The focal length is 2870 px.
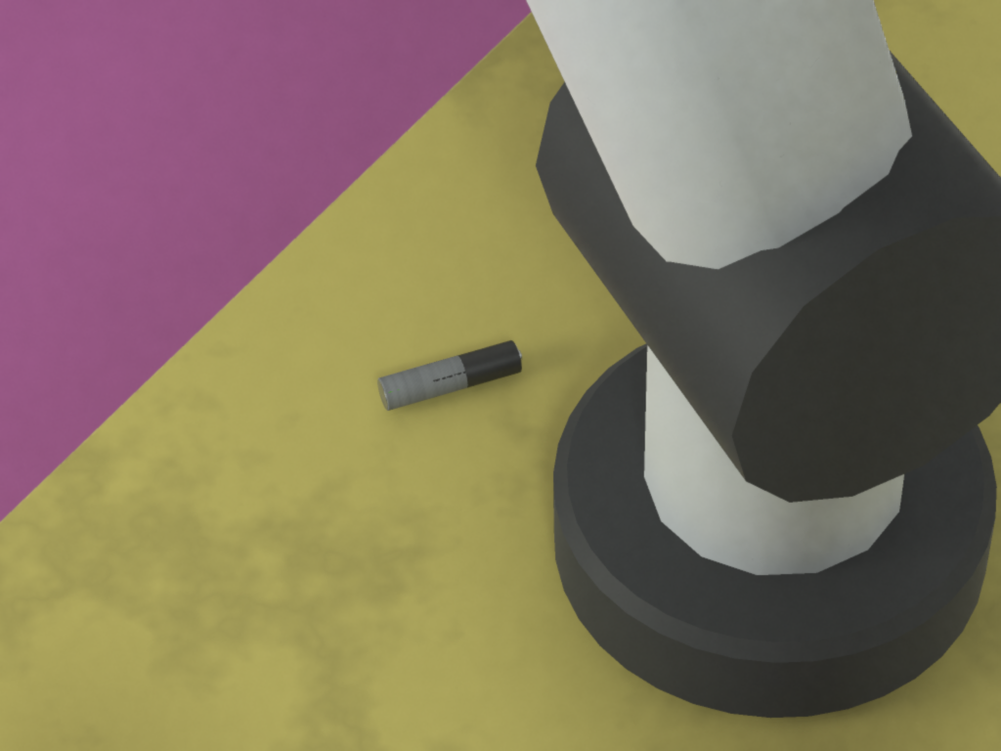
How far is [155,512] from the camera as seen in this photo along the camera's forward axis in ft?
2.83

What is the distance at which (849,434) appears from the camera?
2.380 ft

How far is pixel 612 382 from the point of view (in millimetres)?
844

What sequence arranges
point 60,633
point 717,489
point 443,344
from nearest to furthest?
point 717,489 < point 60,633 < point 443,344

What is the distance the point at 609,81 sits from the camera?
25.29 inches

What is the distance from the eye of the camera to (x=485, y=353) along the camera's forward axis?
0.89 m

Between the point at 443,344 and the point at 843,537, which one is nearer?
the point at 843,537

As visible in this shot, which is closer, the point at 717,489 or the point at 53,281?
the point at 717,489

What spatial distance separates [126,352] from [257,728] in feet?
3.71

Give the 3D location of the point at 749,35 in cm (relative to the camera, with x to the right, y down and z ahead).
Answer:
(5.4, -7.4, 62.4)

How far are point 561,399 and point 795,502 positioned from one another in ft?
0.43

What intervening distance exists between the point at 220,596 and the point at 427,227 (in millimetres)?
158

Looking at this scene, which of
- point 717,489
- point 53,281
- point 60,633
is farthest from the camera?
point 53,281

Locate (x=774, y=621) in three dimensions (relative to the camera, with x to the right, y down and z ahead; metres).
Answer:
(0.075, 0.067, 0.787)

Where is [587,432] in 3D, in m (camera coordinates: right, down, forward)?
(0.025, 0.017, 0.832)

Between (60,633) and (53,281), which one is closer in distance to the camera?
(60,633)

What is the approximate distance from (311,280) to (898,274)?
282 mm

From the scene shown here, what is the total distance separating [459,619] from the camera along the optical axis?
0.83m

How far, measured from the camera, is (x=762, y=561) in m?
0.79

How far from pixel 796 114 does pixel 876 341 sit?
0.08 metres

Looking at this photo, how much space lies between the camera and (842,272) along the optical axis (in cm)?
67.6

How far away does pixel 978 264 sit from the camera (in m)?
0.70

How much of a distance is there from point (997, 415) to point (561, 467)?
145 millimetres
